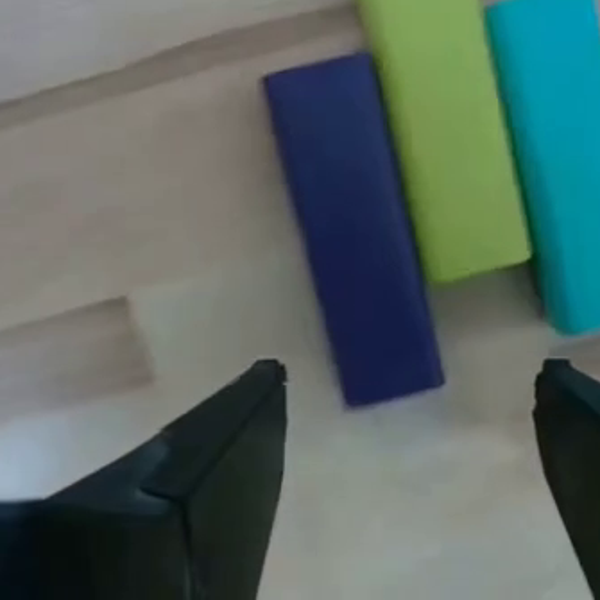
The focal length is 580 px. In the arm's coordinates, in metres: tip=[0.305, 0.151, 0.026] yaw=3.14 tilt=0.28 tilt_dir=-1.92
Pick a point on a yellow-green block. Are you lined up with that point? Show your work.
Yellow-green block: pixel (420, 6)
Where the gripper would land: (396, 359)
Gap right in the picture ≈ 0.005 m
Gap up in the picture ≈ 0.076 m
Picture right, in the arm's axes = (cos(yaw), sin(yaw)) = (cos(3.14), sin(3.14)) = (-1.000, 0.002)
Picture up, in the arm's axes = (-sin(yaw), cos(yaw)) = (-0.002, -1.000)
Move = gap right · picture right + gap up · picture up = 0.005 · (-1.000, 0.002) + 0.076 · (-0.002, -1.000) = (-0.005, -0.076) m
Target = tip + move = (0.305, 0.151) + (-0.005, -0.076) = (0.300, 0.075) m
Distance to move = √((-0.005)² + (-0.076)²) = 0.076 m
Lined up (within 0.02 m)? 0.076 ≥ 0.02, so no
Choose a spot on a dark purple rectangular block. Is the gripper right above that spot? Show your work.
Dark purple rectangular block: pixel (328, 115)
Where the gripper would land: (396, 359)
Gap right in the picture ≈ -0.015 m
Gap up in the picture ≈ 0.054 m
Picture right, in the arm's axes = (cos(yaw), sin(yaw)) = (cos(3.14), sin(3.14)) = (-1.000, 0.002)
Picture up, in the arm's axes = (-sin(yaw), cos(yaw)) = (-0.002, -1.000)
Move = gap right · picture right + gap up · picture up = -0.015 · (-1.000, 0.002) + 0.054 · (-0.002, -1.000) = (0.015, -0.054) m
Target = tip + move = (0.305, 0.151) + (0.015, -0.054) = (0.320, 0.097) m
Distance to move = √(0.015² + (-0.054)²) = 0.056 m
Lined up (within 0.02 m)? 0.056 ≥ 0.02, so no
